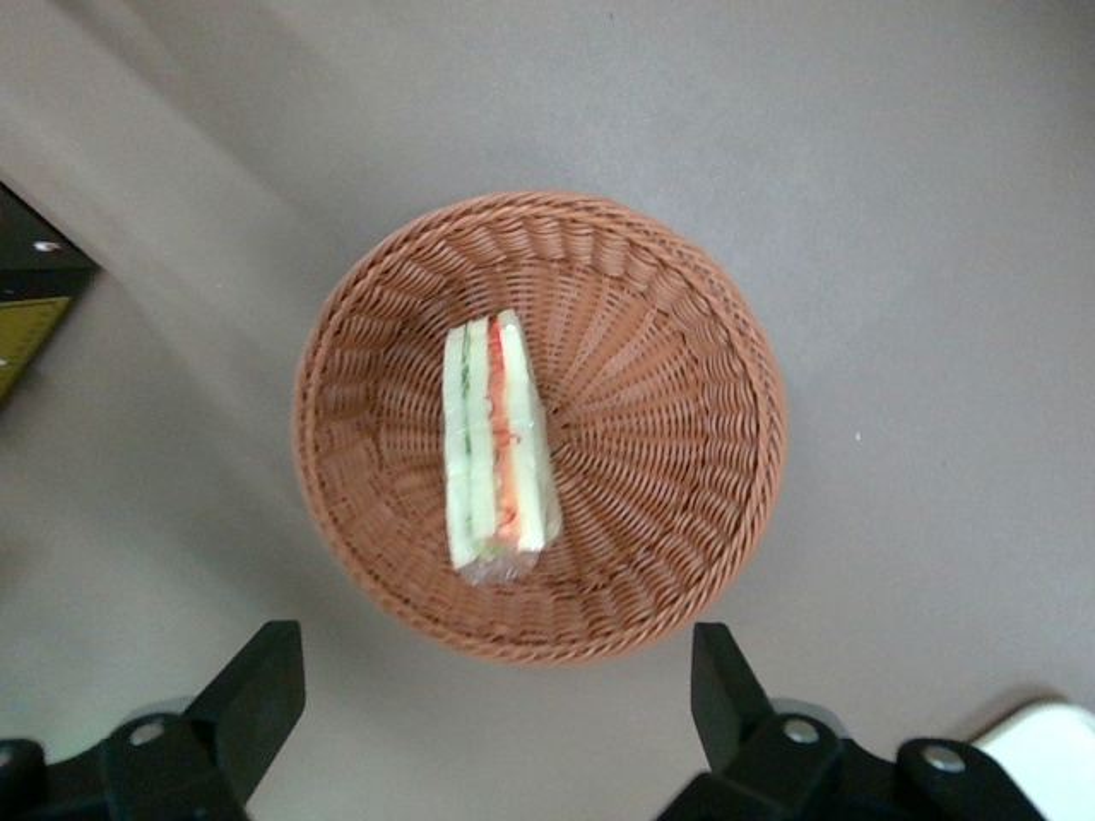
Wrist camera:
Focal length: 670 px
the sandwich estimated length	15.2 cm
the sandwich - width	5.6 cm
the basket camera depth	42.4 cm
